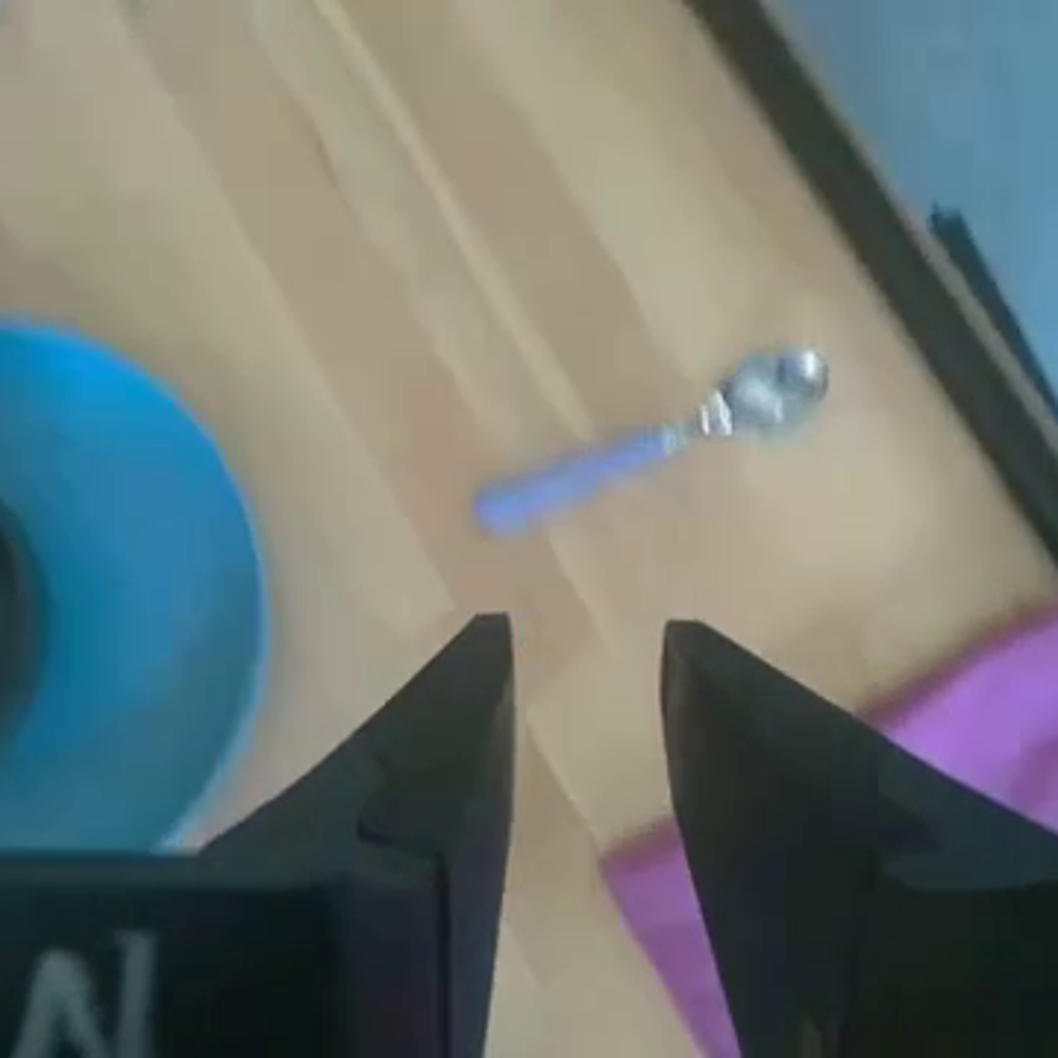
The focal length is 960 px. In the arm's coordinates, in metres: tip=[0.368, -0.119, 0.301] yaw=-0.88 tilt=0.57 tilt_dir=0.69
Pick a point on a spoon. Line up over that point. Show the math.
Spoon: at (768, 398)
Where the gripper would land: (520, 722)
Gap right in the image ≈ 0.111 m
Gap up in the image ≈ 0.143 m
Image right, in the arm's axes = (cos(yaw), sin(yaw)) = (cos(-0.88), sin(-0.88)) = (0.637, -0.771)
Image up, in the arm's axes = (-sin(yaw), cos(yaw)) = (0.771, 0.637)
Move = gap right × image right + gap up × image up = 0.111 × (0.637, -0.771) + 0.143 × (0.771, 0.637) = (0.181, 0.006) m
Target = tip + move = (0.368, -0.119) + (0.181, 0.006) = (0.549, -0.113) m
Length of the move = √(0.181² + 0.006²) = 0.181 m
Lined up before the move (within 0.02 m)? 0.181 ≥ 0.02, so no
